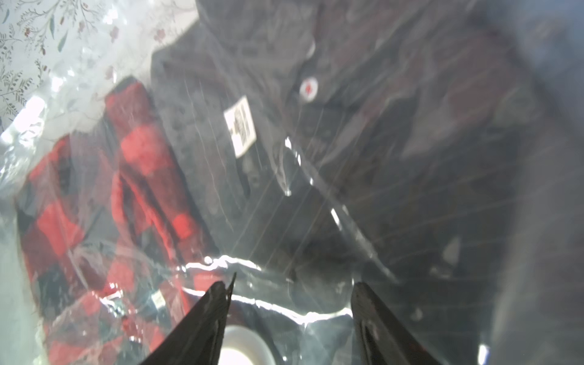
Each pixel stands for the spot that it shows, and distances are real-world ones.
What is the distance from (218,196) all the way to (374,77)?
0.445 feet

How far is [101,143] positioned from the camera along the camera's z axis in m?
0.225

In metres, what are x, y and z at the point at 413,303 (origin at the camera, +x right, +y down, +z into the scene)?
(0.070, 0.066, 0.116)

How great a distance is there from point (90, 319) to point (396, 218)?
0.312 m

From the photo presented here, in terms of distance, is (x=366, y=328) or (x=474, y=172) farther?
(x=474, y=172)

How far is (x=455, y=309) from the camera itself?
10.9 centimetres

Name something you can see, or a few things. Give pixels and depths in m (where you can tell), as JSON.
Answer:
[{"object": "dark shirt", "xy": [379, 126], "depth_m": 0.124}, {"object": "valve cap", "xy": [239, 347]}]

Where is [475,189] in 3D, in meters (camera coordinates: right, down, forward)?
(0.098, 0.005, 0.108)

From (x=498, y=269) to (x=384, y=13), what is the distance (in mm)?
148

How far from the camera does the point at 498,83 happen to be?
0.106m

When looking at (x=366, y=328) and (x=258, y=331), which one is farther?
(x=258, y=331)

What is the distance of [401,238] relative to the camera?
119 millimetres

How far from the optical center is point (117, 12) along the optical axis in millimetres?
228

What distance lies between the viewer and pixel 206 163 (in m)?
0.168

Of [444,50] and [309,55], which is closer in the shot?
[444,50]

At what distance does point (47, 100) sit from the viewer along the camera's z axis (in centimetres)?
27.3

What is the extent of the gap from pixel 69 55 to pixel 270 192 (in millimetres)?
331

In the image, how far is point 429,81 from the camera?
11.6 centimetres
